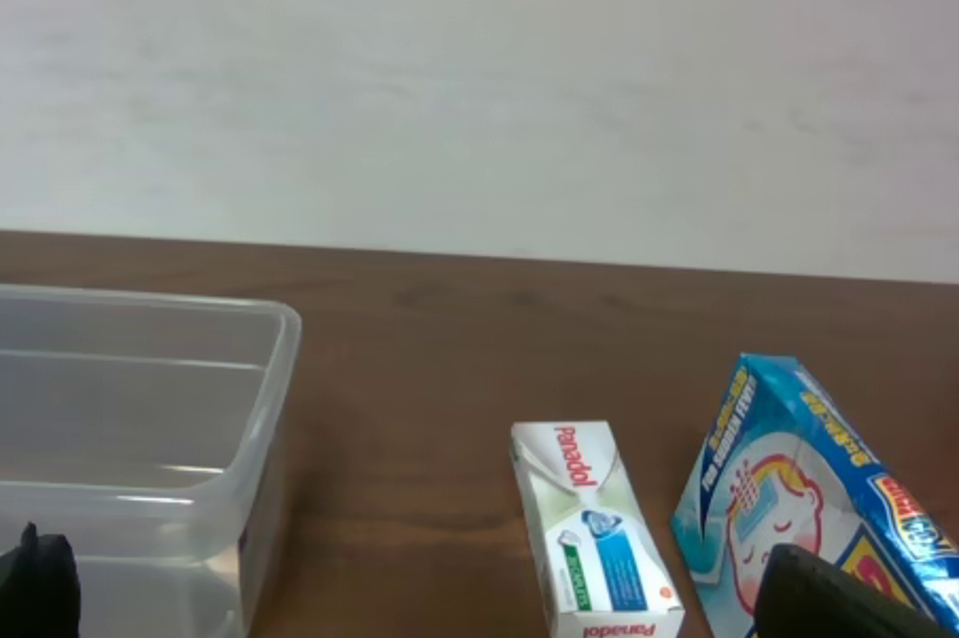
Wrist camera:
the white Panadol box at <595, 537> horizontal offset from tool tip: 76 mm right
the blue packet at <847, 539> separation from fingertips: 191 mm
the white Panadol box at <595, 537> distance from viewpoint: 295 mm
